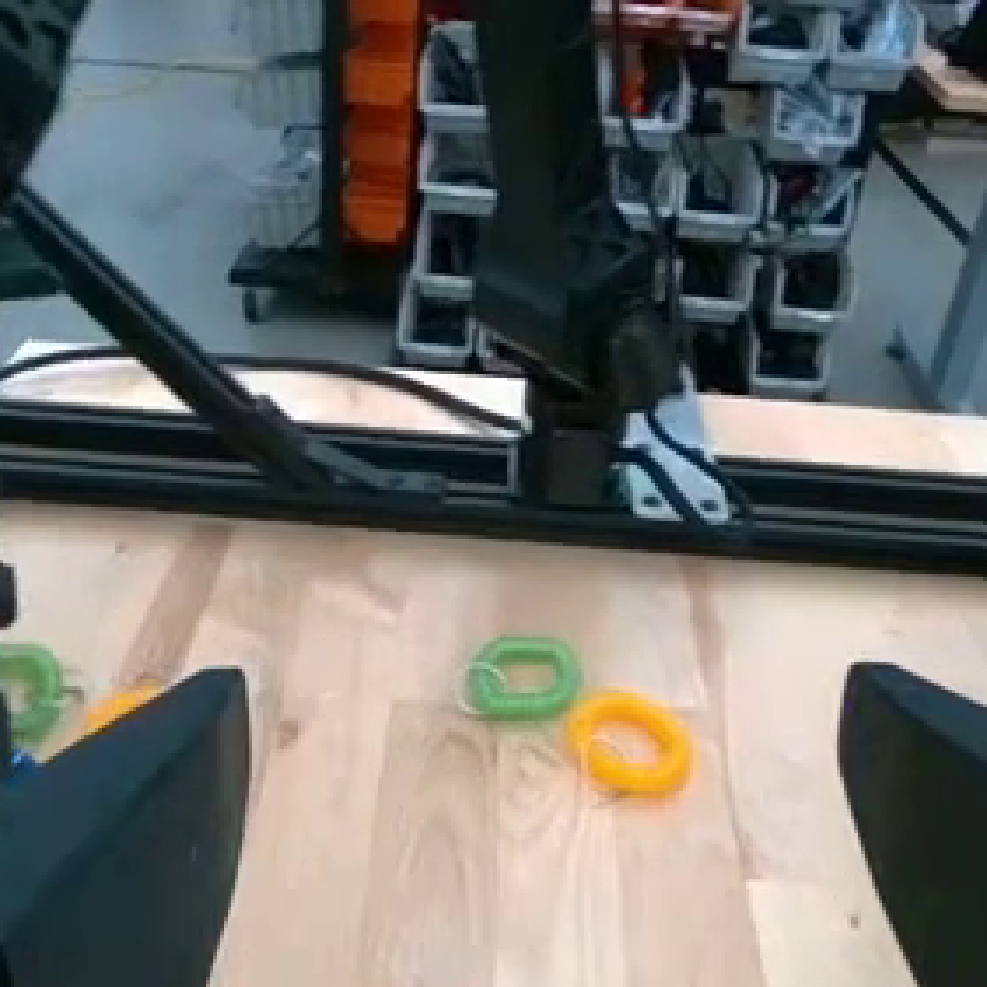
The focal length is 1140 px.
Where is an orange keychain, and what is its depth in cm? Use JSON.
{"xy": [607, 708], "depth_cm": 48.9}
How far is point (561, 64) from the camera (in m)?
0.463
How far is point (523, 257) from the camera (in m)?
0.521
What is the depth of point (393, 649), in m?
0.521
